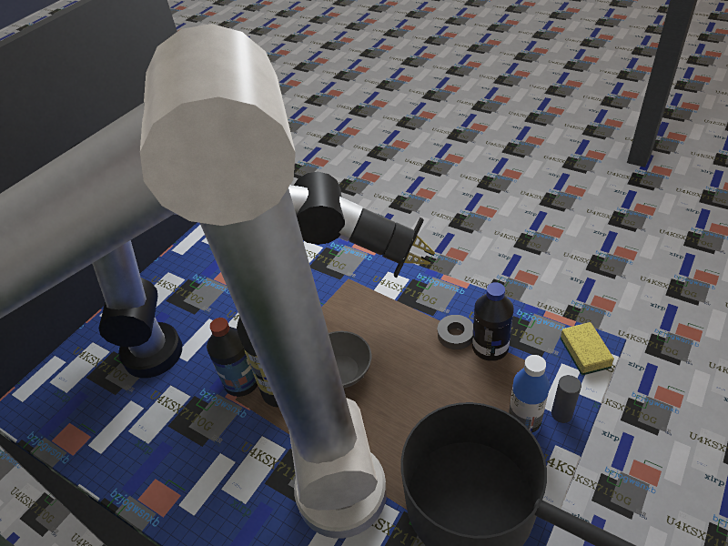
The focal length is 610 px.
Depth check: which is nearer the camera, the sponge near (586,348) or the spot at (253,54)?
Closer: the spot at (253,54)
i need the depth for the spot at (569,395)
I'd estimate 37 inches.
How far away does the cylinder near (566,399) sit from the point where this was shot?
37 inches.
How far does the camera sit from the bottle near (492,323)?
That's 40 inches.
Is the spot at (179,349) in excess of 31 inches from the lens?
yes
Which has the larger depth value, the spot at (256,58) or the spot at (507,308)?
The spot at (507,308) lies farther out.
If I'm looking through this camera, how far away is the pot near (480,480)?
About 37 inches from the camera.
